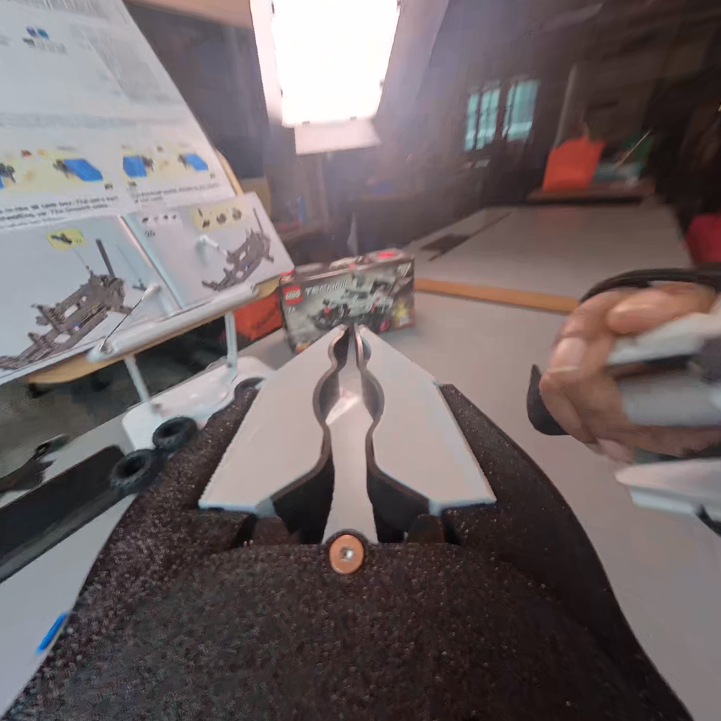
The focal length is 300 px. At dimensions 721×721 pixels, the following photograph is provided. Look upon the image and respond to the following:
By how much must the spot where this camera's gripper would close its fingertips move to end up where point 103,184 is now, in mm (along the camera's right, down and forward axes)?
(-294, -186, 194)

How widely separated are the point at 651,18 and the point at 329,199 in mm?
5284

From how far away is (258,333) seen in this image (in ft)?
7.072

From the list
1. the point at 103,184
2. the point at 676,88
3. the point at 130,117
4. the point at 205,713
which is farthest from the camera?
the point at 676,88

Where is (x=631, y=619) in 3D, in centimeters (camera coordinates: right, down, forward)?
(20.3, 19.4, 22.7)

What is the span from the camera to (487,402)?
0.435 m

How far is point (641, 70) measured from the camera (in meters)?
3.438

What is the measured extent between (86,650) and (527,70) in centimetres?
551.4

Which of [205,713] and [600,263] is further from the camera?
[600,263]

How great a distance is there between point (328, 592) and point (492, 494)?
39 millimetres

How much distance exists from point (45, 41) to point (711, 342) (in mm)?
620

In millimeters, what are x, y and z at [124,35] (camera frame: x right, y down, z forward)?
(-306, -423, 393)

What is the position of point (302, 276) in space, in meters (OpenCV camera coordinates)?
(-0.104, -0.151, 0.545)

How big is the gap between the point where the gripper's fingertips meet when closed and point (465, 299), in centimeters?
65.9

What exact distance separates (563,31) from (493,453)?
5.640 metres

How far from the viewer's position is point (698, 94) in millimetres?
3171

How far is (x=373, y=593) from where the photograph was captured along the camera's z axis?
47 millimetres

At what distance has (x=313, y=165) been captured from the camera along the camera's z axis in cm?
70.8

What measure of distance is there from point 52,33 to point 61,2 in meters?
0.054

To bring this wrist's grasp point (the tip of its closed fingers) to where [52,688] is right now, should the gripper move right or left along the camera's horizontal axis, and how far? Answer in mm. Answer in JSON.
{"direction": "left", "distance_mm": 42}

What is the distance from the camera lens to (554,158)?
2239mm

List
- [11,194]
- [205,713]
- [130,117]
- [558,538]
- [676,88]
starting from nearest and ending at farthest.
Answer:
[205,713] → [558,538] → [11,194] → [130,117] → [676,88]

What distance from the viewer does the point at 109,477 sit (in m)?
0.348

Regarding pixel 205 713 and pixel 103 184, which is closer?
pixel 205 713

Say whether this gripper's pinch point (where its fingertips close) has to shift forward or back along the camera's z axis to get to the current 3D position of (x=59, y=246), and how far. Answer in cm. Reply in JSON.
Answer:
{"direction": "forward", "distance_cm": 15.9}

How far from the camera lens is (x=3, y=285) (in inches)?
11.03

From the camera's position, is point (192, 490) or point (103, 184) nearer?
point (192, 490)
